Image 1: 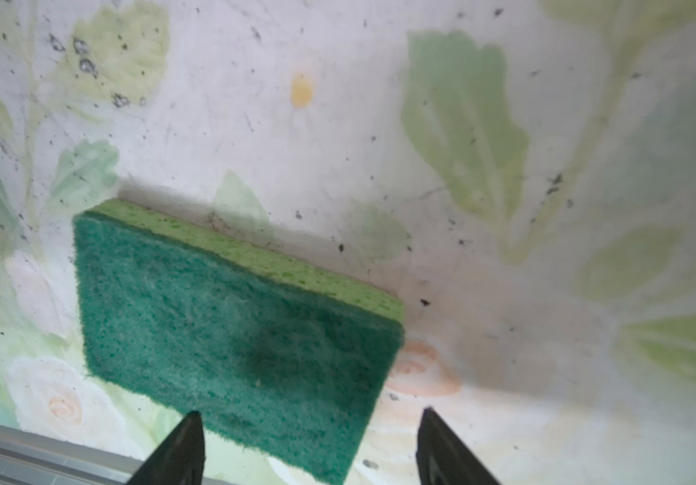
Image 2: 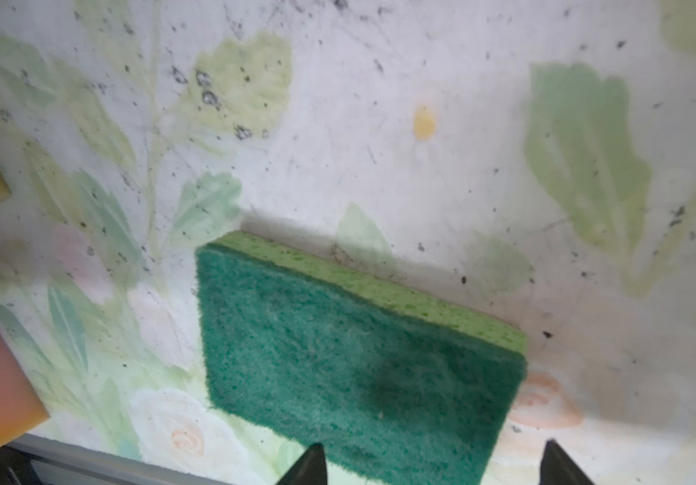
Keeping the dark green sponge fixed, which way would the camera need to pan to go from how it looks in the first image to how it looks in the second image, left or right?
Left

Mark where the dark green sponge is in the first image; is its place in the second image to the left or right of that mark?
Right

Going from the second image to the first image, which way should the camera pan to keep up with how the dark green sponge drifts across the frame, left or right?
Left

